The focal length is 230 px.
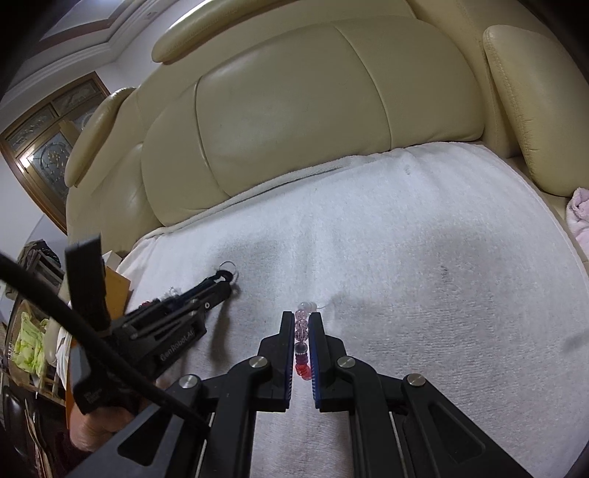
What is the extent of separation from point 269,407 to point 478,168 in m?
0.302

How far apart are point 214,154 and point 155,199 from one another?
0.217 metres

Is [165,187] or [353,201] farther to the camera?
[165,187]

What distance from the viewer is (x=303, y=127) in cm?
27.3

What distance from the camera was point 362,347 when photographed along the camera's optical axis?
0.471ft

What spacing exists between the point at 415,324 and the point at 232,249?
21.7 centimetres

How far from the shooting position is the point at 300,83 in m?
0.247

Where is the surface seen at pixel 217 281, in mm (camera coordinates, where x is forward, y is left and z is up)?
(232, 86, -24)

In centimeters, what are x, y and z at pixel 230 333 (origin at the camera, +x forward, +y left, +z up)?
(19.6, 6.3, -6.9)

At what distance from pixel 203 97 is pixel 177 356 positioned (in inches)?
15.21

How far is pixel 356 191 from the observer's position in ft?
0.787

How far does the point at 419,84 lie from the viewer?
8.57 inches

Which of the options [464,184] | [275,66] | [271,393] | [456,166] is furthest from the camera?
[275,66]

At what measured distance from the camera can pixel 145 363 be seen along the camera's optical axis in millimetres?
108

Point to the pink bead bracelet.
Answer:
(302, 331)

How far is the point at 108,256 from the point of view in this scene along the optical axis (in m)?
0.484

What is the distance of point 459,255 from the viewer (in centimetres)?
14.6

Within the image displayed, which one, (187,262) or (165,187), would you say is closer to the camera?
(187,262)
